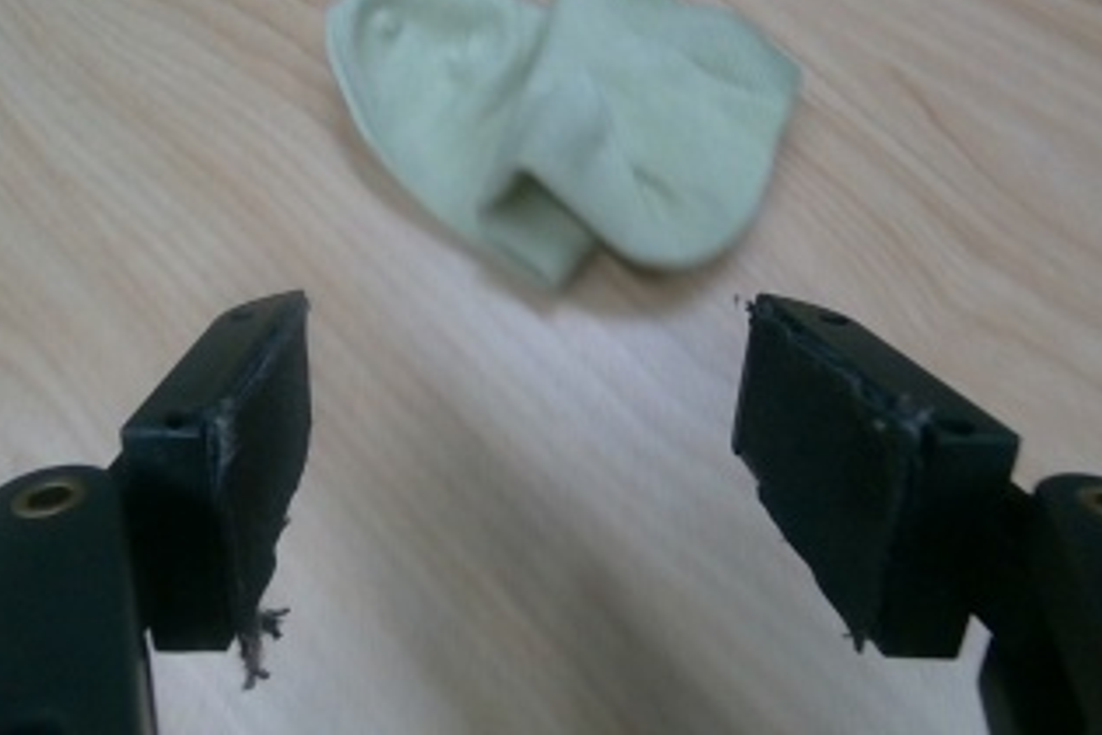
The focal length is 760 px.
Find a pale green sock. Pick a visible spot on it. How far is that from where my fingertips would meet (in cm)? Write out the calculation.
Where the fingertips would meet: at (509, 373), depth ≈ 11.2 cm
Pale green sock: at (571, 127), depth ≈ 17.2 cm
Forward = object depth − fingertip depth = 17.2 − 11.2 = 6.0 cm
Right of the fingertips ≈ 1.9 cm
Down from the fingertips ≈ -5.1 cm
Distance = √(forward² + right² + down²) = √(6.0² + 1.9² + (-5.1)²) = 8.1 cm
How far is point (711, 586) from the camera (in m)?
0.15
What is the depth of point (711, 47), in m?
0.18
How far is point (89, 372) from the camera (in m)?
0.18
